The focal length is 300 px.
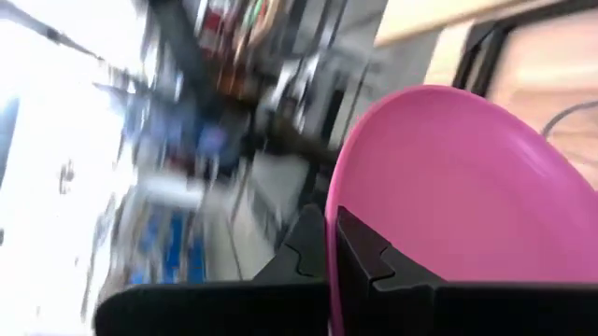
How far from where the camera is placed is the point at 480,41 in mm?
585

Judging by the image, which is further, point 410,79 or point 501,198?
point 410,79

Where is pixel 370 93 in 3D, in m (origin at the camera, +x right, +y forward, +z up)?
(0.579, 2.561, 0.652)

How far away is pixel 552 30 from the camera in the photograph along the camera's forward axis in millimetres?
484

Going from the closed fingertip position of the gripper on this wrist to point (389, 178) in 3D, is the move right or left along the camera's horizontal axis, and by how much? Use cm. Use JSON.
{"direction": "right", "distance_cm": 3.0}

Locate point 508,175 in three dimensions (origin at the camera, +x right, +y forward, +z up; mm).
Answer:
(115, 166, -2)

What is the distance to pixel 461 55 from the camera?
63.1 centimetres

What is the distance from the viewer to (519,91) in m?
0.512

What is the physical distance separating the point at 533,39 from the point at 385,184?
56.1 centimetres

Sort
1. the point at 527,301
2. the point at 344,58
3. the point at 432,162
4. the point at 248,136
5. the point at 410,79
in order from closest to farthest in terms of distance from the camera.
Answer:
the point at 527,301 → the point at 432,162 → the point at 248,136 → the point at 410,79 → the point at 344,58

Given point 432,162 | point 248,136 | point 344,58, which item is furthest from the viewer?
point 344,58

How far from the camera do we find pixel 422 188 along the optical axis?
0.500 feet

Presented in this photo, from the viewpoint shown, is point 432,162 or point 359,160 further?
point 432,162

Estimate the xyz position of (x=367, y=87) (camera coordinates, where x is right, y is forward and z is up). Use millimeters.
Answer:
(572, 2640, 730)

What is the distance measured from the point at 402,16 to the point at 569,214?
3.102 ft

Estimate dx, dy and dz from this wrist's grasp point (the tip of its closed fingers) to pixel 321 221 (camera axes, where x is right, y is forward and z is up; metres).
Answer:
(-0.005, -0.019, 0.003)

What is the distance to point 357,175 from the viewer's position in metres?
0.131

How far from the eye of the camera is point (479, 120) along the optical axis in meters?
0.164

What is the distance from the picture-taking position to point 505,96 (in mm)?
533

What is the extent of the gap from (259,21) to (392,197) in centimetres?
247.1

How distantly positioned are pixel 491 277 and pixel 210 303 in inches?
6.19

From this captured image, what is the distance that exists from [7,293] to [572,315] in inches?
180.31

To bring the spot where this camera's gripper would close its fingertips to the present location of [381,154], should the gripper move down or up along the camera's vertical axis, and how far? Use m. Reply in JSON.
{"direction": "up", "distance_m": 0.026}

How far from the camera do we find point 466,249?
5.91 inches

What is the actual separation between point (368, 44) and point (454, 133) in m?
2.942

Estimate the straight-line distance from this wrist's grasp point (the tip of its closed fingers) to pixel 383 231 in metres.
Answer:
0.038
